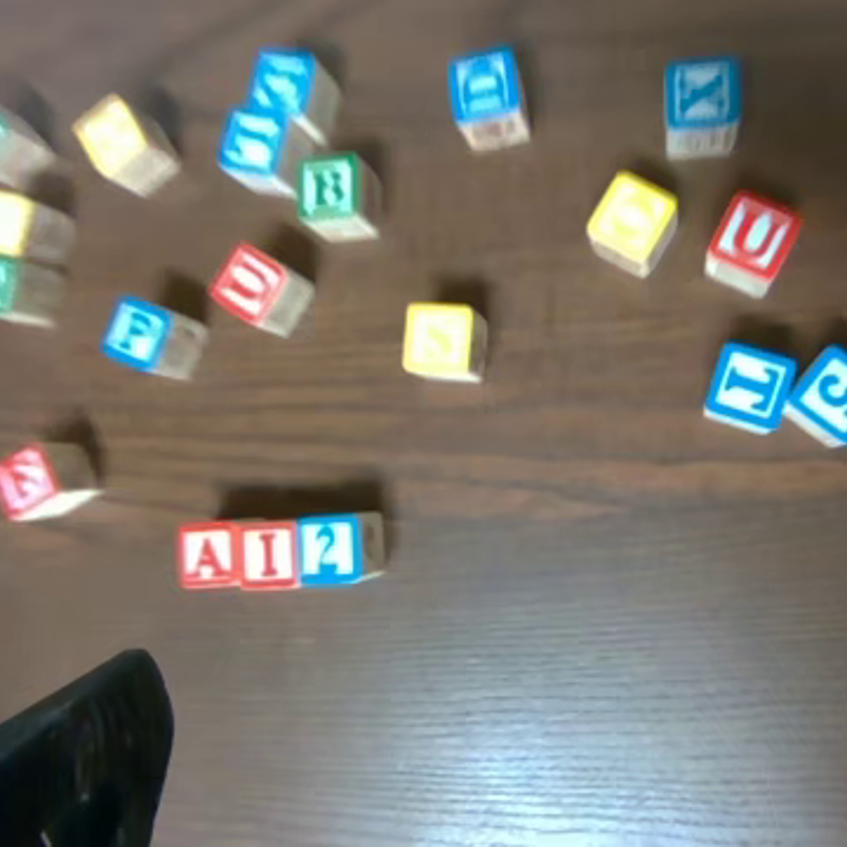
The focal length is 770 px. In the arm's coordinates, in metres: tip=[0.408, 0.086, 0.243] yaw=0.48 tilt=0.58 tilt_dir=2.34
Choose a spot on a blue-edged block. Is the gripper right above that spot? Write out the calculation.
Blue-edged block: at (754, 375)
Spot straight below the gripper: (636, 565)
Gap right in the image ~ 0.050 m
Gap up in the image ~ 0.081 m
Image right, in the arm's axes = (cos(yaw), sin(yaw)) = (cos(0.48), sin(0.48)) = (0.887, 0.462)
Image up, in the arm's axes = (-sin(yaw), cos(yaw)) = (-0.462, 0.887)
Move = gap right * image right + gap up * image up = 0.050 * (0.887, 0.462) + 0.081 * (-0.462, 0.887) = (0.007, 0.095) m
Goal = tip + move = (0.408, 0.086) + (0.007, 0.095) = (0.415, 0.181) m
Distance to move = sqrt(0.007**2 + 0.095**2) = 0.095 m
Lined up (within 0.02 m)? 0.095 >= 0.02, so no
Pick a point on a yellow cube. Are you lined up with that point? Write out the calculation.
Yellow cube: at (631, 224)
Spot straight below the gripper: (636, 565)
Gap right in the image ~ 0.001 m
Gap up in the image ~ 0.147 m
Image right, in the arm's axes = (cos(yaw), sin(yaw)) = (cos(0.48), sin(0.48)) = (0.887, 0.462)
Image up, in the arm's axes = (-sin(yaw), cos(yaw)) = (-0.462, 0.887)
Move = gap right * image right + gap up * image up = 0.001 * (0.887, 0.462) + 0.147 * (-0.462, 0.887) = (-0.067, 0.131) m
Goal = tip + move = (0.408, 0.086) + (-0.067, 0.131) = (0.341, 0.217) m
Distance to move = sqrt((-0.067)**2 + 0.131**2) = 0.147 m
Lined up (within 0.02 m)? 0.147 >= 0.02, so no
